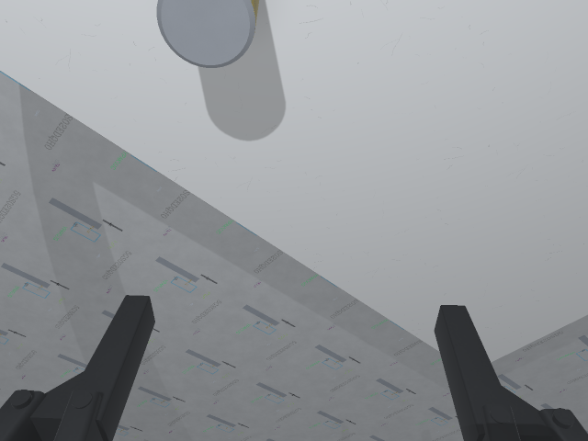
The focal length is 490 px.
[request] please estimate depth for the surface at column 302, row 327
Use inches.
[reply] 75.2 inches
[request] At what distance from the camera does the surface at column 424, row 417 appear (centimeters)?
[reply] 238.7 centimeters
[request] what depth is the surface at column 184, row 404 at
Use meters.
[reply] 2.282 meters
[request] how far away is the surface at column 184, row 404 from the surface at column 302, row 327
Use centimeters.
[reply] 80.0 centimeters
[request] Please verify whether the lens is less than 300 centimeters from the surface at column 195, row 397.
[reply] yes
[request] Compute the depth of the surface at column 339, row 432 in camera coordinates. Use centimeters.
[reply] 247.6 centimeters
